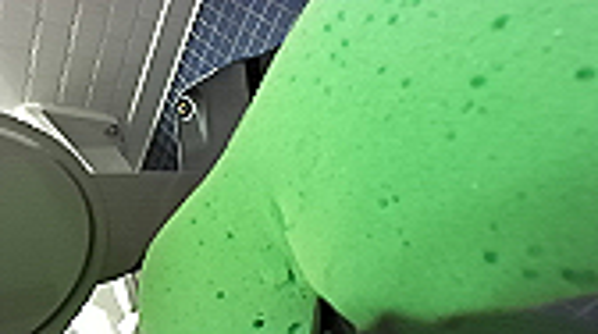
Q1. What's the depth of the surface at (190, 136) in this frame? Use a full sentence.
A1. Judging by eye, the surface at (190, 136) is 70.7 cm from the camera.

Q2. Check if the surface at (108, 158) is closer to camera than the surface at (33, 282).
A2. no

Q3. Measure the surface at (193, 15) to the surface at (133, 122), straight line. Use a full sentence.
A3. The segment joining the surface at (193, 15) and the surface at (133, 122) has a length of 51.7 cm.

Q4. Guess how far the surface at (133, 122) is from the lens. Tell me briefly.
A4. The scene depth at the surface at (133, 122) is 128.0 cm.

